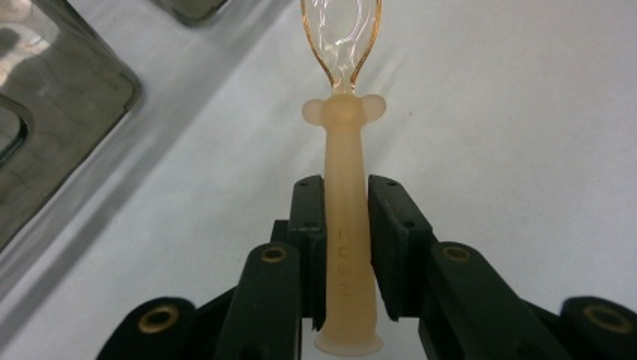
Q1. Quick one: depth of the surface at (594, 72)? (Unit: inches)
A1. Approx. 6.0 inches.

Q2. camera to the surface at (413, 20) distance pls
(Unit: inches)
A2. Approx. 6.1 inches.

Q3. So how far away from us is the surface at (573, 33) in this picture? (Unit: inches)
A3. Approx. 6.2 inches.

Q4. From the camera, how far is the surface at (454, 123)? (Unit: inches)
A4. Approx. 5.7 inches.

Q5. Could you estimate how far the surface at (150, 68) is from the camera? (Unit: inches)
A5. Approx. 5.6 inches.

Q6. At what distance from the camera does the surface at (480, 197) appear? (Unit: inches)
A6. Approx. 5.4 inches.

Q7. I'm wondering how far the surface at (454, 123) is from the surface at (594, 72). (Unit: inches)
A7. Approx. 3.0 inches.

